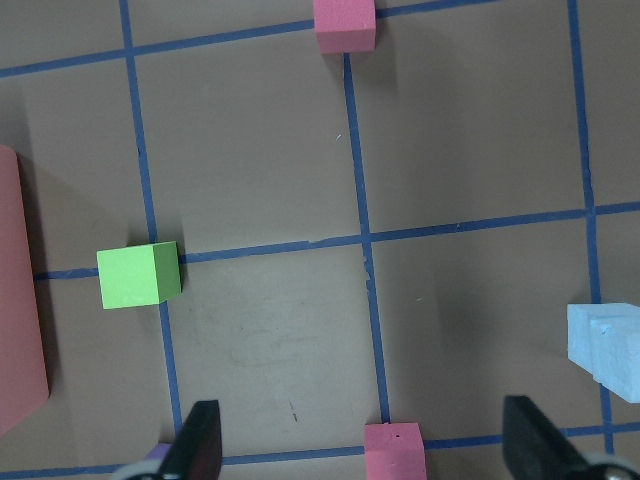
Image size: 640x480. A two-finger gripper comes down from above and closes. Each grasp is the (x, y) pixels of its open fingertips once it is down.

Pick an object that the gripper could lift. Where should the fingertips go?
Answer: [[124, 238], [165, 308]]

